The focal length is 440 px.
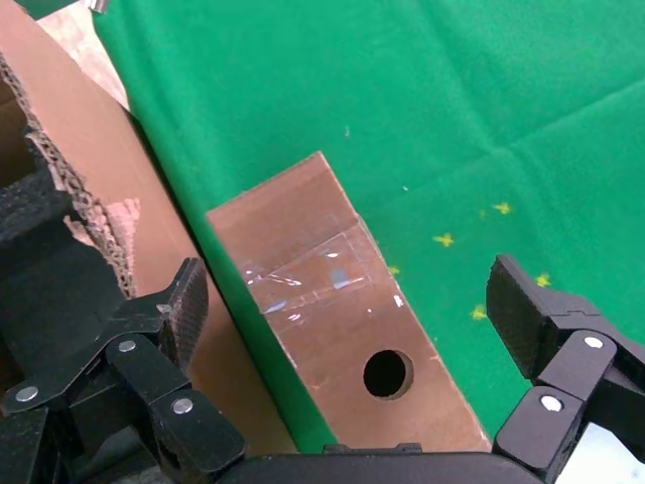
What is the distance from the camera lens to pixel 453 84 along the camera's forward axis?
42.2 centimetres

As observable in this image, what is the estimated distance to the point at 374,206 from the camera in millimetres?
418

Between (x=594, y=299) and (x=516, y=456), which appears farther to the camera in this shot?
(x=594, y=299)

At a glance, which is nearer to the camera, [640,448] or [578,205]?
[640,448]

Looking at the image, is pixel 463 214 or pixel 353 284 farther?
pixel 463 214

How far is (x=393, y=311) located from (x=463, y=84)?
0.33 metres

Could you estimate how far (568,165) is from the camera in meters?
0.43

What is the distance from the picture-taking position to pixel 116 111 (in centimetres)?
36.1

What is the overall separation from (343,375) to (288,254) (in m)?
0.05

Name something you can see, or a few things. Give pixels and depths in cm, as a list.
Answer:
- cardboard box (344,314): 16.7 cm

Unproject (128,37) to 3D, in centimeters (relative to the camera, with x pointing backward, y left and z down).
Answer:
(-39.4, 17.6, -18.5)

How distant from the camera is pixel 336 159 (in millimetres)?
412

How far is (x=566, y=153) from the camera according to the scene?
0.43 m

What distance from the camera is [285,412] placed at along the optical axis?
40.6 centimetres

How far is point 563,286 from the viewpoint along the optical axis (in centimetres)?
43.8

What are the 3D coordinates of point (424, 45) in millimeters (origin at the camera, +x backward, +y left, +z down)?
(-418, -97, -186)

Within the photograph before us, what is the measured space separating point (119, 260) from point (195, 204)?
0.21 m

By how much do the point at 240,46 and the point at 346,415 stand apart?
0.35m
